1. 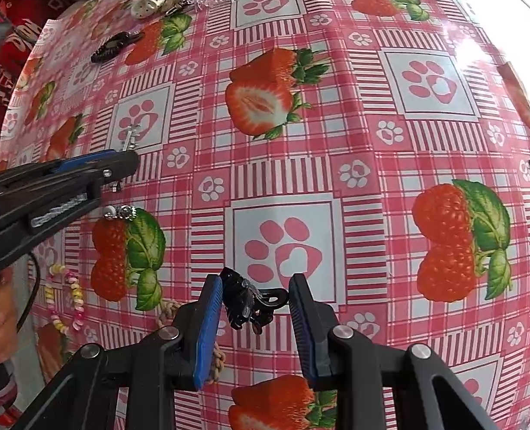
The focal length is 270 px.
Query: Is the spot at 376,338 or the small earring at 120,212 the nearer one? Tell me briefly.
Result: The spot at 376,338 is closer.
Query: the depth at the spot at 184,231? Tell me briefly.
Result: The camera is 18.2 cm from the spot at 184,231.
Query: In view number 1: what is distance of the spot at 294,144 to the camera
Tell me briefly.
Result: About 17.4 cm.
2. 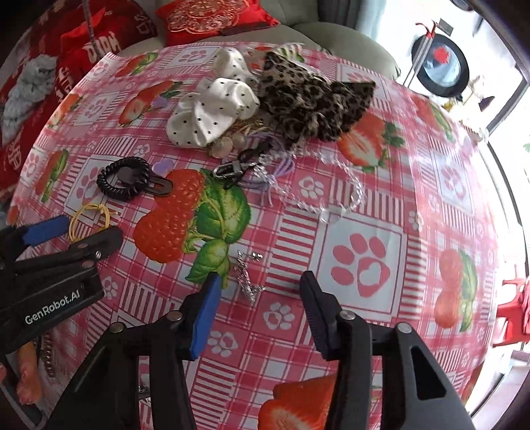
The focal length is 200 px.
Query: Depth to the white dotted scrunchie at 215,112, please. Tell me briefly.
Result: That's 13.5 cm.
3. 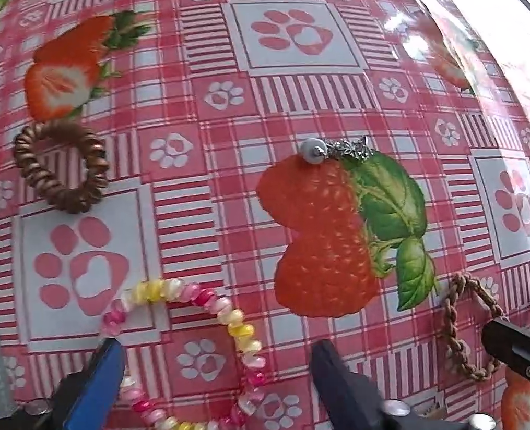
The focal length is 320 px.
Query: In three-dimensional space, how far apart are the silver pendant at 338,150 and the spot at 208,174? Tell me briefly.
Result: Around 6.2 cm.
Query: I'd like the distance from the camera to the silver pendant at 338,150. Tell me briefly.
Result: Around 15.1 cm.
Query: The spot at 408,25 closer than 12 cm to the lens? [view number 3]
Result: nope
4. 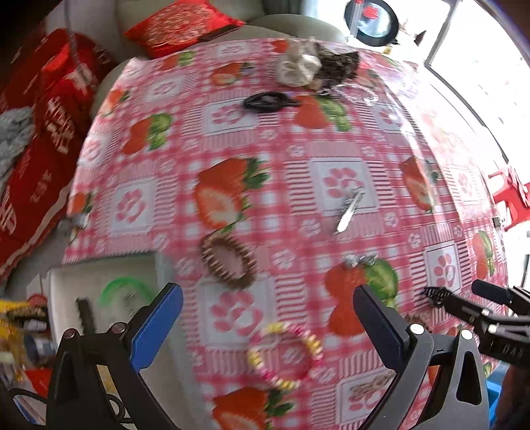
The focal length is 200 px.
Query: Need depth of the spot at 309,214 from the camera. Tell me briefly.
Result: The spot at 309,214 sits about 20.3 cm away.
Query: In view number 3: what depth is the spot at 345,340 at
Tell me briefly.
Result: Somewhere near 13.0 cm.
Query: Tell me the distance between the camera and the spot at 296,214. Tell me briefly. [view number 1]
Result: Approximately 16.5 cm.
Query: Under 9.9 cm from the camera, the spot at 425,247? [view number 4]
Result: nope
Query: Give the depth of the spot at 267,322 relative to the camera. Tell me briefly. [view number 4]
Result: 17.3 cm, roughly.
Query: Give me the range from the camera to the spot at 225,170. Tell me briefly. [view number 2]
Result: The camera is 14.4 cm from the spot at 225,170.
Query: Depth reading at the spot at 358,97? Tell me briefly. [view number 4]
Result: I'd estimate 26.4 cm.
